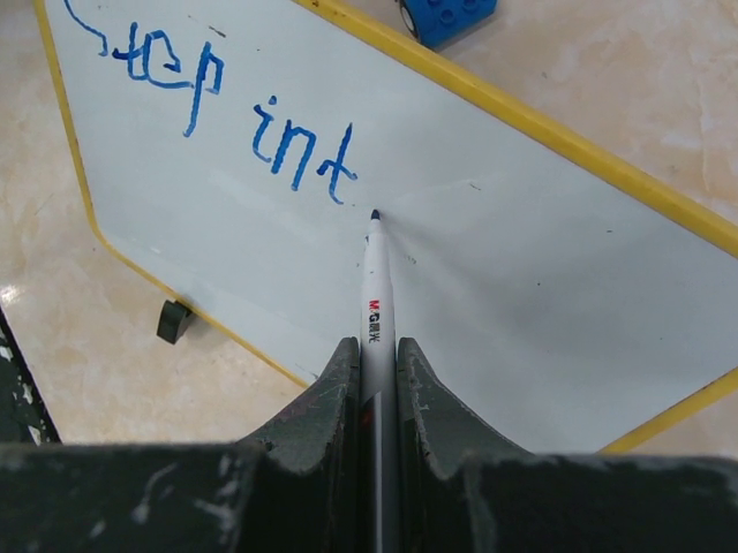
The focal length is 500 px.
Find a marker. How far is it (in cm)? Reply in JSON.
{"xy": [377, 334], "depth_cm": 13.7}
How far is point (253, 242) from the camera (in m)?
0.23
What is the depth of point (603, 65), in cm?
31.8
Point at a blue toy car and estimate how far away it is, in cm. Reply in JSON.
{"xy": [431, 22], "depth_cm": 30.5}
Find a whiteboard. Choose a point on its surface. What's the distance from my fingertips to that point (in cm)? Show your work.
Where the fingertips would meet: pixel (384, 348), depth ≈ 14.9 cm
Whiteboard: pixel (258, 123), depth ≈ 18.6 cm
Forward = object depth - fingertip depth = 18.6 - 14.9 = 3.7 cm
Right of the fingertips ≈ -4.8 cm
Down from the fingertips ≈ -7.9 cm
Straight-line distance = √(forward² + right² + down²) = √(3.7² + (-4.8)² + (-7.9)²) = 10.0 cm
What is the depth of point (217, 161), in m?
0.21
